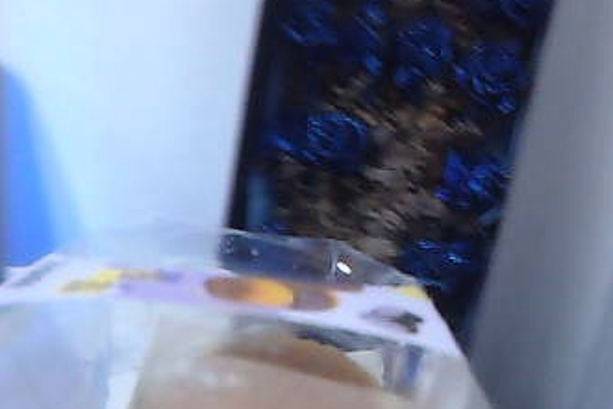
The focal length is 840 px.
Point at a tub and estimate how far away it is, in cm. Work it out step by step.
Location: (419, 82)
Opposite edges: (259, 30), (529, 97)
Apparent size = sqrt((529 - 259)**2 + (97 - 30)**2) = 278 px
Actual size ~ 20.7 cm
Depth = focal length * actual size / apparent size = 840 * 20.7 / 278 = 62.5 cm
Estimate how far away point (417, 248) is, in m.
0.648
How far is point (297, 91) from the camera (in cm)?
65.6
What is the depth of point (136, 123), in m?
0.807
